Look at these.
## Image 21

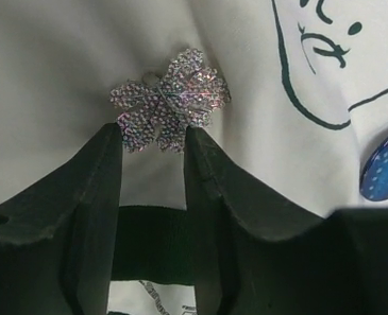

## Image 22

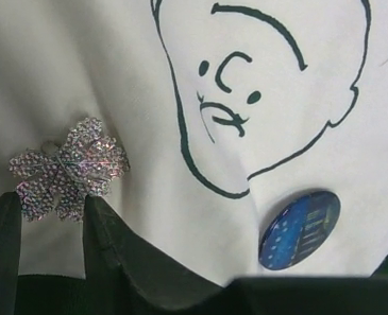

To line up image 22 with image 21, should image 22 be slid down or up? up
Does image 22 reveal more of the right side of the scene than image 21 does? yes
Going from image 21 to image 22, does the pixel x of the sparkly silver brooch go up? no
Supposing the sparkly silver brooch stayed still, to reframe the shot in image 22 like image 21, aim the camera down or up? down
